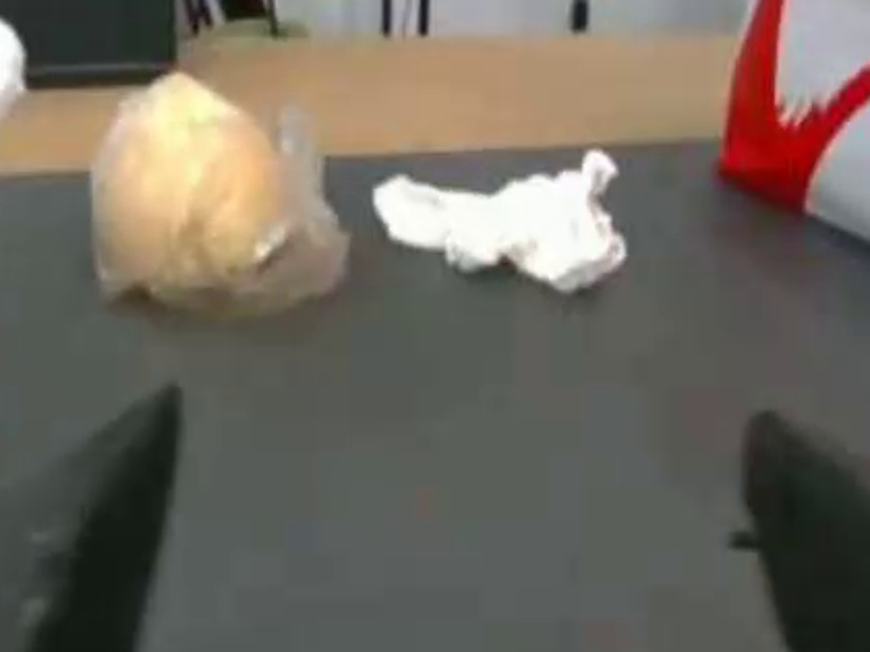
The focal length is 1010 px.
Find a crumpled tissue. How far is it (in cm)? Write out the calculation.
Position in the image: (508, 222)
Edges: (400, 245), (612, 217)
Size in the image = √((612 − 400)² + (245 − 217)²) = 214 px
Real size ≈ 9.1 cm
Depth = focal length × real size / size in the image = 1010 × 9.1 / 214 = 42.9 cm
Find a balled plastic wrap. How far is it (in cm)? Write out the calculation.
Position in the image: (206, 210)
Edges: (91, 180), (332, 206)
Size in the image = √((332 − 91)² + (206 − 180)²) = 242 px
Real size ≈ 9.5 cm
Depth = focal length × real size / size in the image = 1010 × 9.5 / 242 = 39.6 cm
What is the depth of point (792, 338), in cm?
38.8
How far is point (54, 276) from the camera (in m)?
0.399
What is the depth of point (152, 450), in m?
0.119
